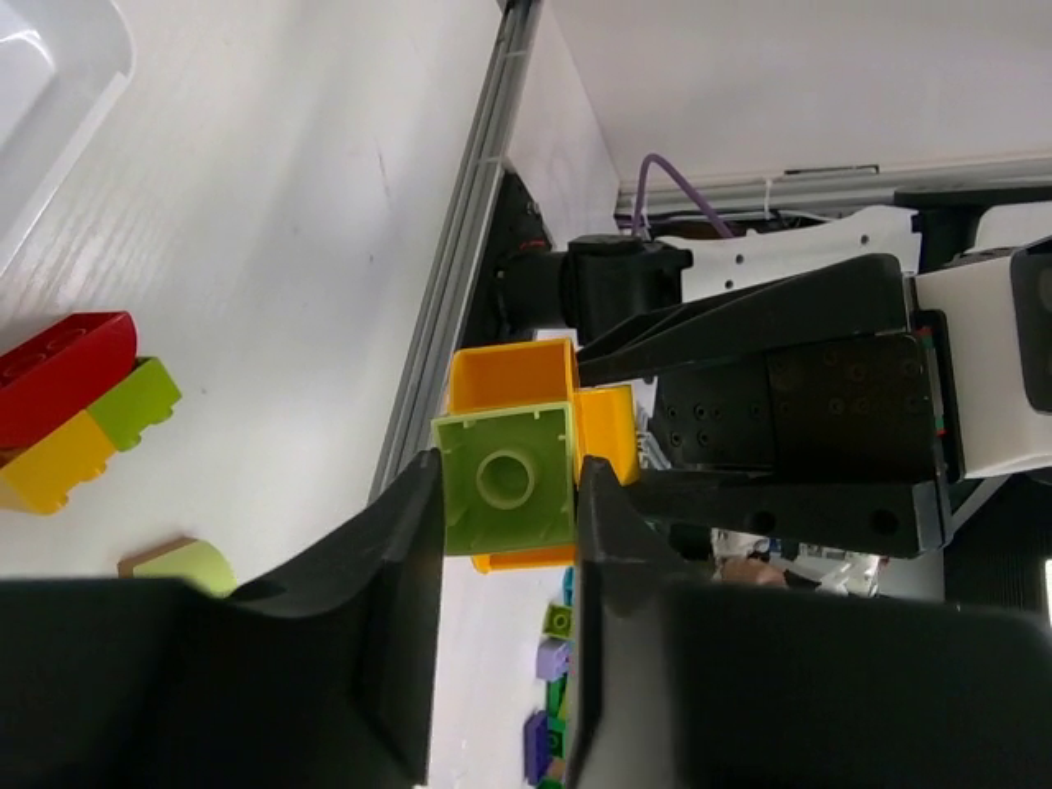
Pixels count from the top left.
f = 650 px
Query: longest dimension the green brick at [140, 401]
Options: 1.5 cm | 3.0 cm
Result: 3.0 cm
Query: Which is nearer to the camera, would you say: the light green lego at [510, 456] or the green brick at [140, 401]?
Options: the green brick | the light green lego
Result: the light green lego
Query: What does the green brick at [140, 401] measure across?
Options: 9.3 cm | 5.4 cm | 3.2 cm | 1.9 cm
Result: 1.9 cm
